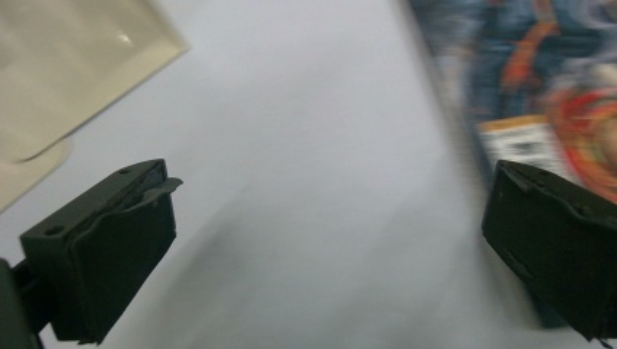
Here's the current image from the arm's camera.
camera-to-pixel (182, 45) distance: 5.8 inches.
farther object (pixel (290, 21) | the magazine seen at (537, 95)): Pixel (290, 21).
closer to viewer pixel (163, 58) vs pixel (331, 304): Pixel (331, 304).
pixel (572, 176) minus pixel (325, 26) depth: -1.4 inches.
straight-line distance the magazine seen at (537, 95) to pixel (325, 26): 3.6 inches.
